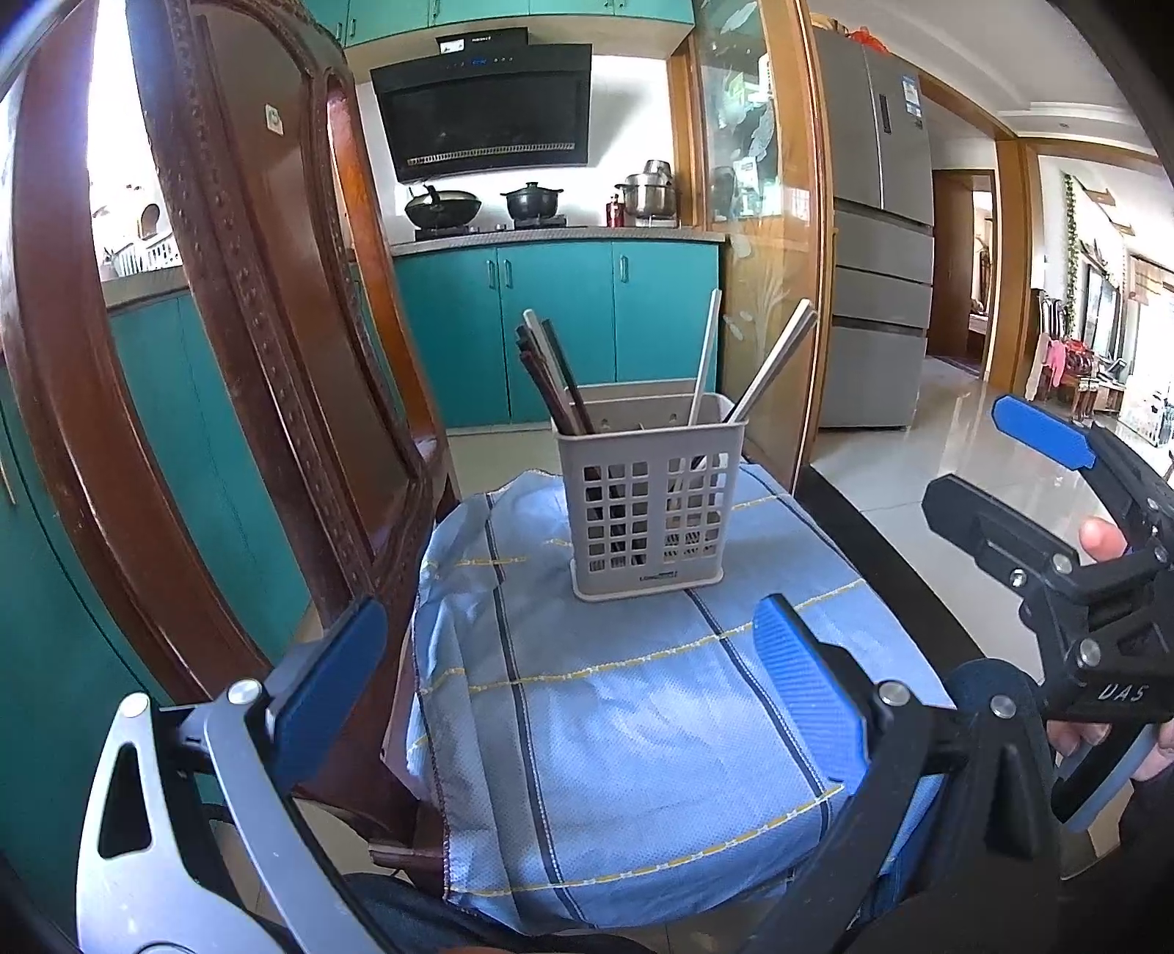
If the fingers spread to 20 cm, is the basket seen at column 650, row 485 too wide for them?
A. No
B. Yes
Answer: A. No
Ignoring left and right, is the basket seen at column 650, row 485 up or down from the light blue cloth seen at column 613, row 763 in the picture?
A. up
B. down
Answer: A. up
